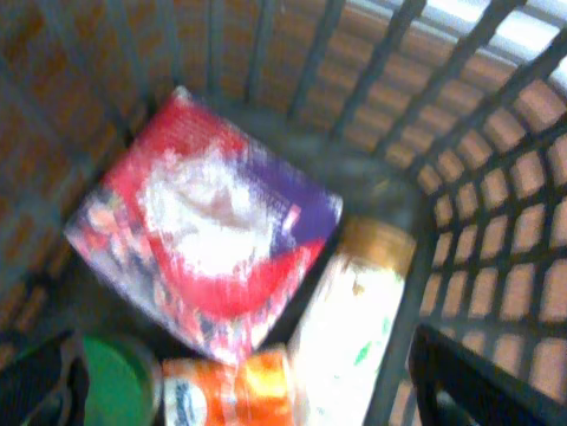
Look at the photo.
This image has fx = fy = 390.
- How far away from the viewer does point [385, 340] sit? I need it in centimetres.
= 25.0
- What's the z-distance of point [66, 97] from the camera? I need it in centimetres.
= 18.1
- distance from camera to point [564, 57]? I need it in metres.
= 0.192
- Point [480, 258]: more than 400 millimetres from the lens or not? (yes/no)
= no
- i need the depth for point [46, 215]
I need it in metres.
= 0.201
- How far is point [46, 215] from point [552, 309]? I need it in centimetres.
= 25.2
